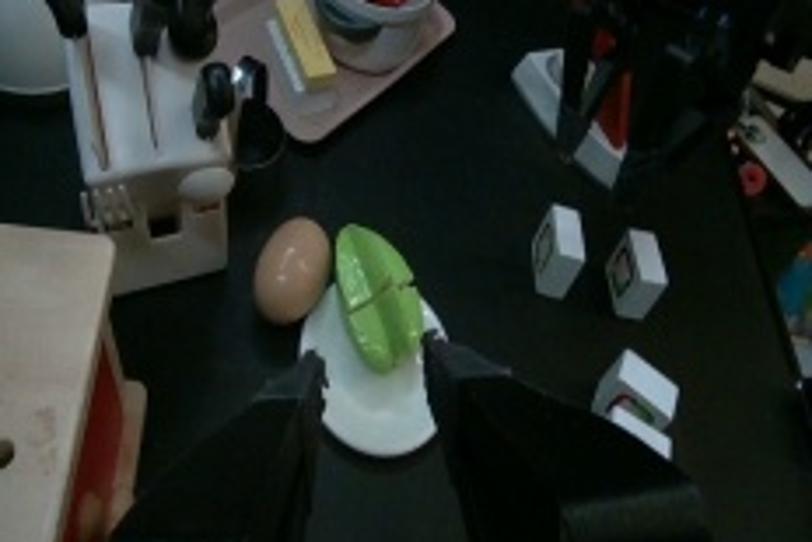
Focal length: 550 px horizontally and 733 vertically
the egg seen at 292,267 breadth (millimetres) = 41
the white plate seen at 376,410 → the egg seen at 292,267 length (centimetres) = 8.3
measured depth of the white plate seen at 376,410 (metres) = 0.333
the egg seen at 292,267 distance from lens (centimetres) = 33.3
